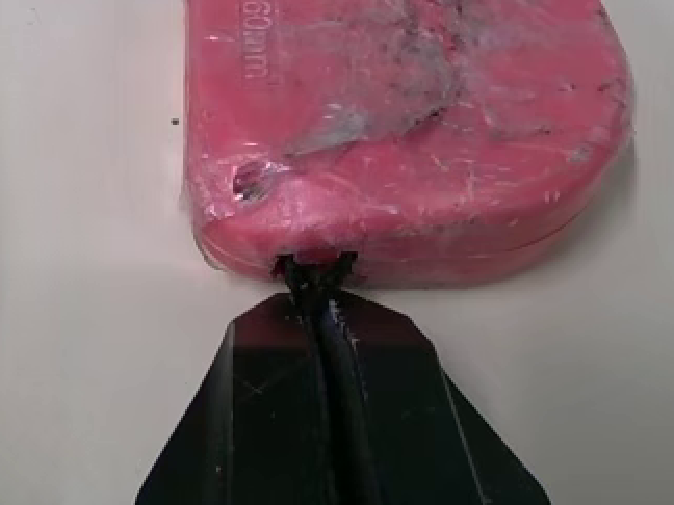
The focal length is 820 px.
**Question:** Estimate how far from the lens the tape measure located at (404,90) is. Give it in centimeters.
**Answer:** 10

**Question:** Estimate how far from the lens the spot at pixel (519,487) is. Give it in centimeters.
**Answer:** 7

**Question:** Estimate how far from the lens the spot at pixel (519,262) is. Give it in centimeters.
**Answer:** 10

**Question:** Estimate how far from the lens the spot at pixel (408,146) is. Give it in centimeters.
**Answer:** 10

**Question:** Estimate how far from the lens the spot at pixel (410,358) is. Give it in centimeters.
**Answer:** 8

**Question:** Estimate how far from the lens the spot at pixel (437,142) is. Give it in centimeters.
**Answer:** 10

